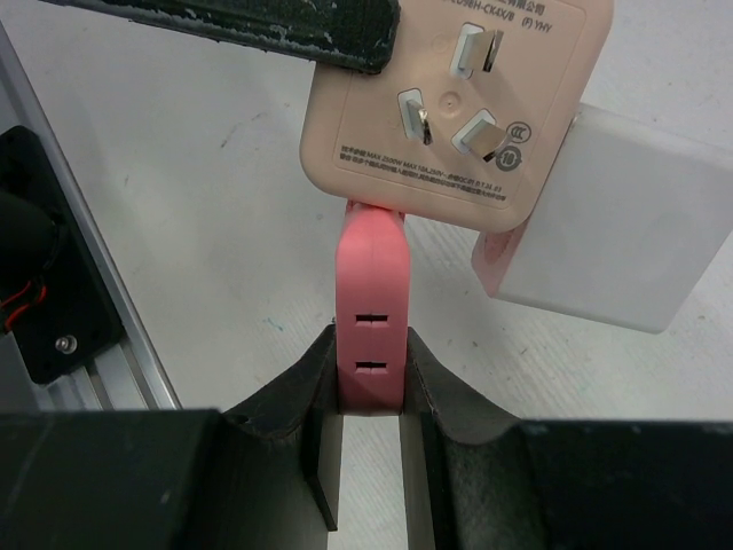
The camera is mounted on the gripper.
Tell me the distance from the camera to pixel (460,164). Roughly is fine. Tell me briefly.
Estimated at 10 centimeters.
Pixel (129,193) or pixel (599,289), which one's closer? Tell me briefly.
Going with pixel (599,289).
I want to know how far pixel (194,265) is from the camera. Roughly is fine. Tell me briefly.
Roughly 32 centimeters.
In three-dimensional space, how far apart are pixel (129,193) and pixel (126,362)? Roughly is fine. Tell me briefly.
approx 13 centimeters
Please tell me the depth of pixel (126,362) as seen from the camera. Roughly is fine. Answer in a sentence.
It's 31 centimeters away.
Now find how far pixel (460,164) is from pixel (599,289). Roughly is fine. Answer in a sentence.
My estimate is 7 centimeters.
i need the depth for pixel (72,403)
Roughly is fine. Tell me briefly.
Approximately 31 centimeters.
